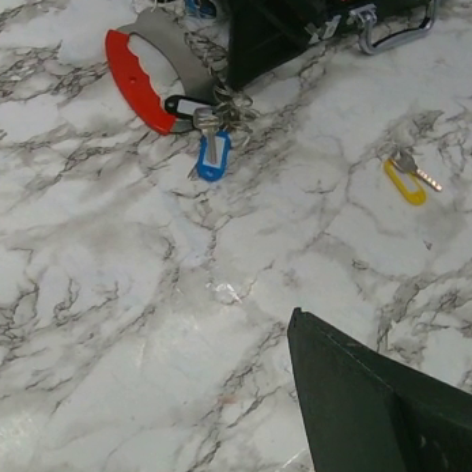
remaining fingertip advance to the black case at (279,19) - 29.9 cm
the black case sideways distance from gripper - right by 9.3 cm
